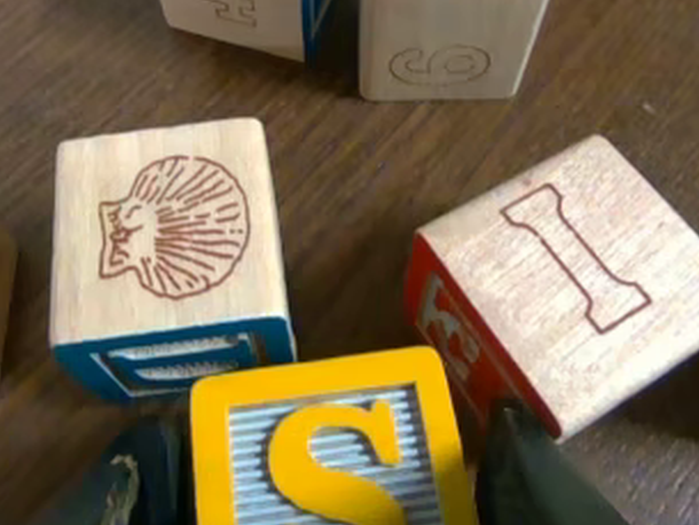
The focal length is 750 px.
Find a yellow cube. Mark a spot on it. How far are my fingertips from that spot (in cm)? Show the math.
Where the fingertips would meet: pixel (295, 452), depth ≈ 9.5 cm
Yellow cube: pixel (335, 507), depth ≈ 8.1 cm
Ahead = object depth - fingertip depth = 8.1 - 9.5 = -1.4 cm
Right of the fingertips ≈ 0.5 cm
Down from the fingertips ≈ 0.1 cm
Straight-line distance = sqrt(ahead^2 + right^2 + down^2) = sqrt((-1.4)^2 + 0.5^2 + 0.1^2) = 1.5 cm
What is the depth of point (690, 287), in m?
0.091
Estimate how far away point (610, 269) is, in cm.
9.2
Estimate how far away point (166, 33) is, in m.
0.156
